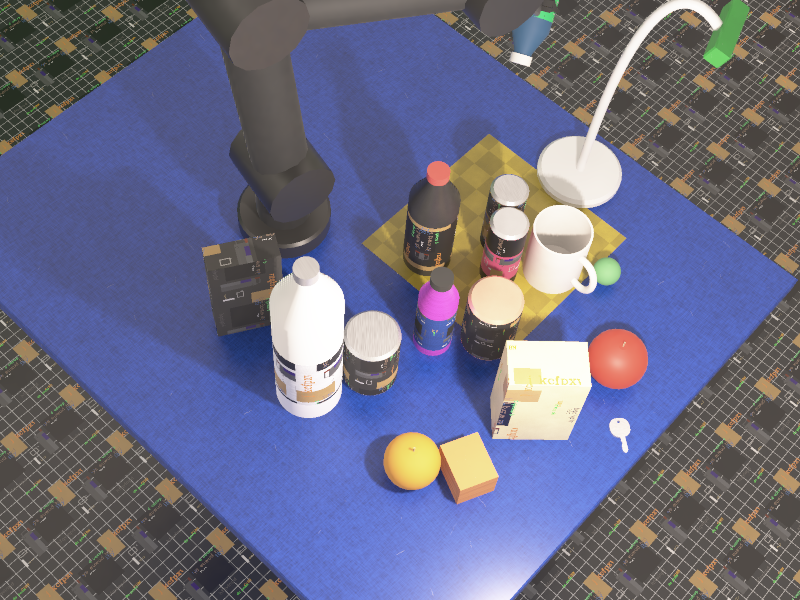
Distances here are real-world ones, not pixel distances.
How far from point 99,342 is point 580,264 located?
664mm

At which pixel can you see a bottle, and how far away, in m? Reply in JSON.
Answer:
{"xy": [436, 313], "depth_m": 1.542}

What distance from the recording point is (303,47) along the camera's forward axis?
74.87 inches

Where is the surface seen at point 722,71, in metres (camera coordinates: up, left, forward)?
(0.597, -0.842, 3.142)

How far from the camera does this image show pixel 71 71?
3.024 m

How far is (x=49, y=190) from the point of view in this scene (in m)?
1.743

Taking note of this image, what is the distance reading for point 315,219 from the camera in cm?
170.1

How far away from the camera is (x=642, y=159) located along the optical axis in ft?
9.797

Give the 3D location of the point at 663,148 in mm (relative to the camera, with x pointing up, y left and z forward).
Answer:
(379, -659, 3007)

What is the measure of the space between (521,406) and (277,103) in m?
0.477

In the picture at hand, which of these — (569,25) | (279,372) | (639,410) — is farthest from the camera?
(569,25)

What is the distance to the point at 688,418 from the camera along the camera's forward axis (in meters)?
2.642

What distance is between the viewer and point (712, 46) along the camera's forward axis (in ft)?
4.729

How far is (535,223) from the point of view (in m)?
1.637

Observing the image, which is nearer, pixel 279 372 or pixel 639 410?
pixel 279 372

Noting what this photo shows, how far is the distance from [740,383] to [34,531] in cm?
155.0

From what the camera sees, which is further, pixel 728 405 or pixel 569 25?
pixel 569 25

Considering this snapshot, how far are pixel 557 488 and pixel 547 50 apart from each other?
183.1 cm
